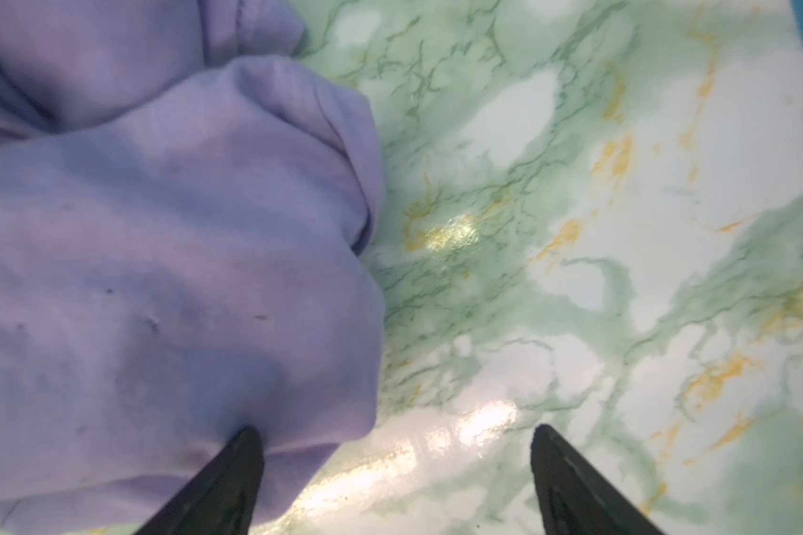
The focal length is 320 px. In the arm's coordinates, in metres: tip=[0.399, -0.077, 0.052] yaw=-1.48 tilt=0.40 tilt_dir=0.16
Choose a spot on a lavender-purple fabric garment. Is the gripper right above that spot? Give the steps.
Lavender-purple fabric garment: at (149, 178)
Going straight down, the gripper lands at: (392, 385)
Error right in the picture ≈ -0.056 m
Error up in the picture ≈ 0.069 m
Picture right, in the arm's axes = (cos(yaw), sin(yaw)) = (cos(-1.48), sin(-1.48)) = (0.091, -0.996)
Picture up, in the arm's axes = (-sin(yaw), cos(yaw)) = (0.996, 0.091)
Move = error right * picture right + error up * picture up = -0.056 * (0.091, -0.996) + 0.069 * (0.996, 0.091) = (0.064, 0.062) m
Target = tip + move = (0.399, -0.077) + (0.064, 0.062) = (0.463, -0.015) m
Distance to move = sqrt(0.064^2 + 0.062^2) = 0.089 m
Lined up (within 0.02 m)? 0.089 >= 0.02, so no
